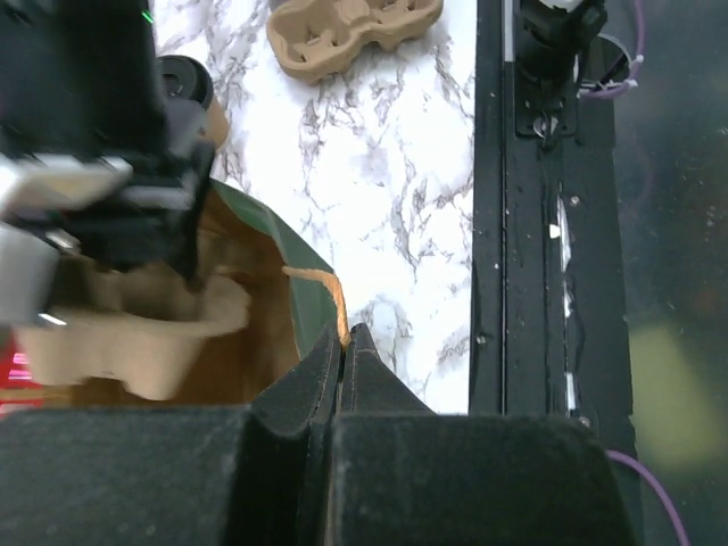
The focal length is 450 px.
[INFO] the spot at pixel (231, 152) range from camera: 56.4 cm.
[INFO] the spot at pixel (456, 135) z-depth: 54.1 cm.
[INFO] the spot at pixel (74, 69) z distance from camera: 13.9 cm.
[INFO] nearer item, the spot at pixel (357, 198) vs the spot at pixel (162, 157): The spot at pixel (162, 157).
